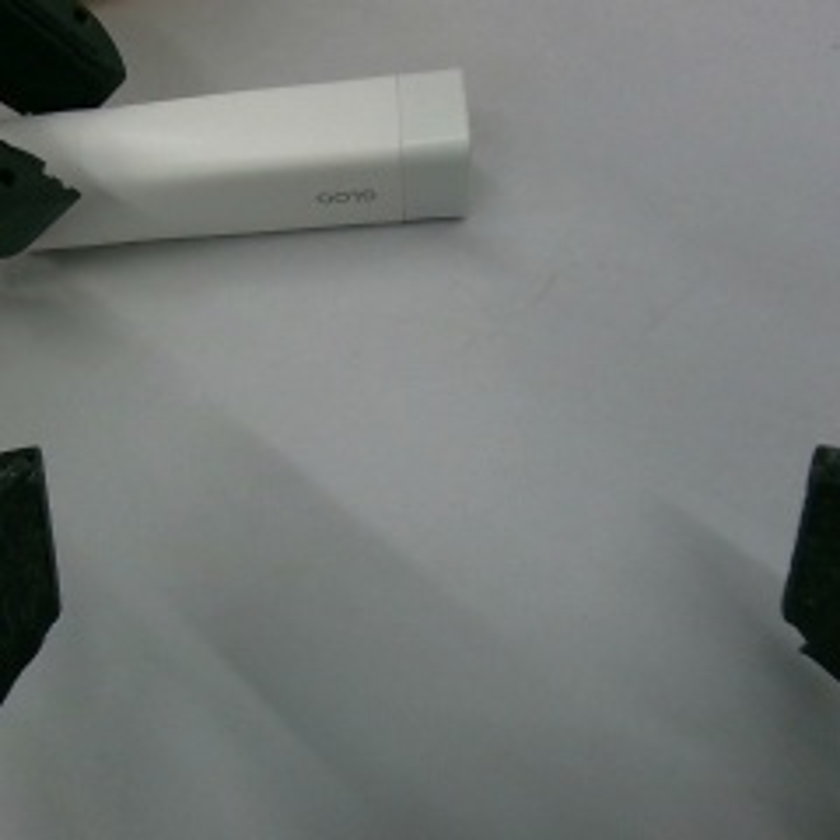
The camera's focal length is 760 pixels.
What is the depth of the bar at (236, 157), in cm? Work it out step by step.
Physical span ≈ 2.4 cm
Opposite edges: (230, 92), (244, 231)
Span in the image = sqrt((244 - 230)^2 + (231 - 92)^2) = 140 px
Depth = focal length * physical span / span in the image = 760 * 2.4 / 140 = 13.0 cm
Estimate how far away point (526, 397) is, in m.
0.123
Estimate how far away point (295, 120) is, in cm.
12.9
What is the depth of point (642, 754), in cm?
9.8
